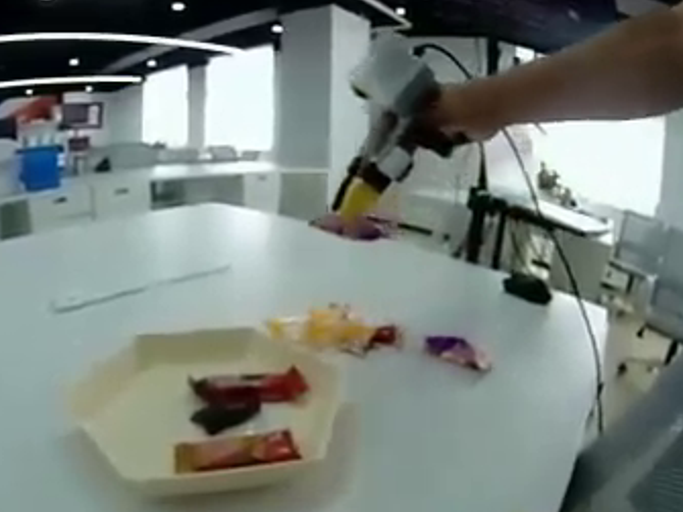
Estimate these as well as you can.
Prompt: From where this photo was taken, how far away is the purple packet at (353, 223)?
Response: Somewhere near 454 mm.

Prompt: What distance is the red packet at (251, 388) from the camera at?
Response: 330 mm, roughly.

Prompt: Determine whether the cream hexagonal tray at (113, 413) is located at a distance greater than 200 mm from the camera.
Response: Yes

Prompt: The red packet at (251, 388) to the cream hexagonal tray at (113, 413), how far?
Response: About 115 mm, straight-line.

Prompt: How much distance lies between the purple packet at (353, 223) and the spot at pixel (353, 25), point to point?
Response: Best guess: 4396 mm.

